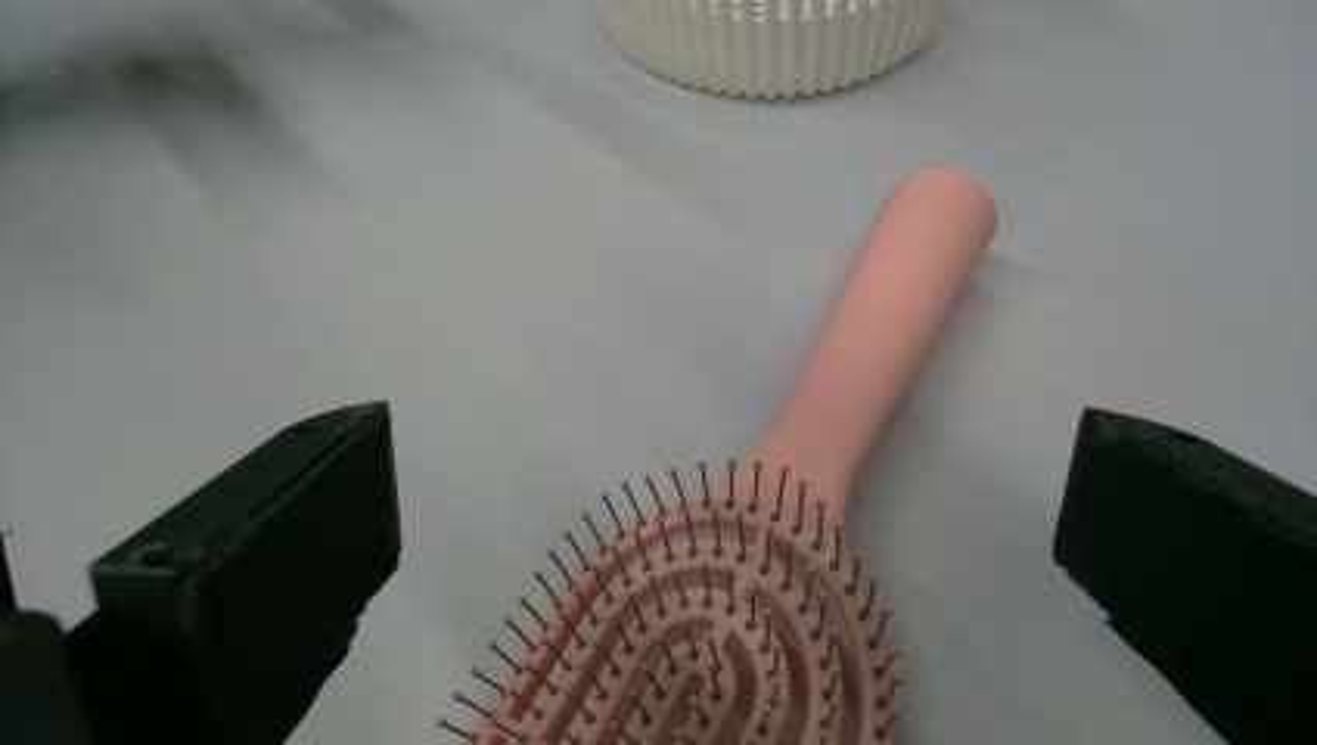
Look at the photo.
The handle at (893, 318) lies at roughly 6.1 in from the camera.
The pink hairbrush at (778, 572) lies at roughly 5.2 in from the camera.
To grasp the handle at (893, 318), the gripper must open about 0.9 in.
